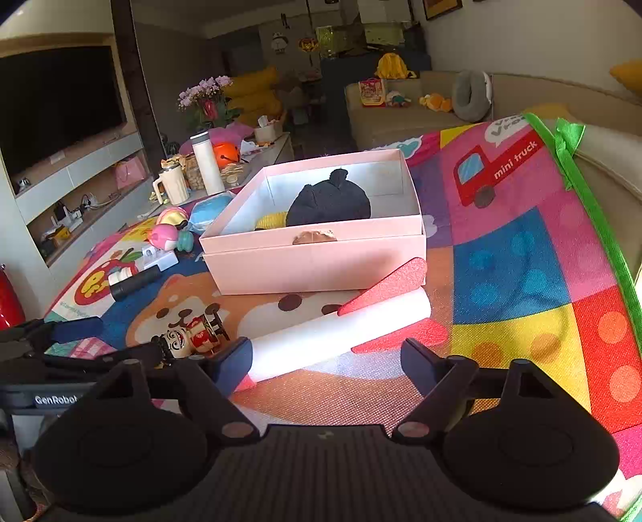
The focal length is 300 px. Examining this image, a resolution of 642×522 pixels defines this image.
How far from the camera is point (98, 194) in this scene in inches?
83.14

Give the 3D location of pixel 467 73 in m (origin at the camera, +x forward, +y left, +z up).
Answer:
(1.140, -0.718, 0.990)

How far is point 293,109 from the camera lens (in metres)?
3.72

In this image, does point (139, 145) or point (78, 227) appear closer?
point (78, 227)

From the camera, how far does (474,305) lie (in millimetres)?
211

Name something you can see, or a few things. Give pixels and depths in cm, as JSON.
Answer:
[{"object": "woven mat", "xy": [517, 277], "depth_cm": 20.2}]

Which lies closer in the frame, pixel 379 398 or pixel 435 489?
pixel 435 489

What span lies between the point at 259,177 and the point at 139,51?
3.68m

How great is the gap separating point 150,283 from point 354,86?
225.6cm

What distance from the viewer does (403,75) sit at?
2007mm

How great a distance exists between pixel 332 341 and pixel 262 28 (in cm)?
639.0

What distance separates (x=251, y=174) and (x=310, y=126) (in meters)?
3.06

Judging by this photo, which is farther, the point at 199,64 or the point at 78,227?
the point at 199,64

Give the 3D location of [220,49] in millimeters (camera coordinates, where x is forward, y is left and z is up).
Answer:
(4511, 2090, 4412)

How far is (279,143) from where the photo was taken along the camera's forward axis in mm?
1492

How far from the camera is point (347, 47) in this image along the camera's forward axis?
2189mm

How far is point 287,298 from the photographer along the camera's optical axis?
266mm

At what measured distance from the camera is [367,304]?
0.649 feet
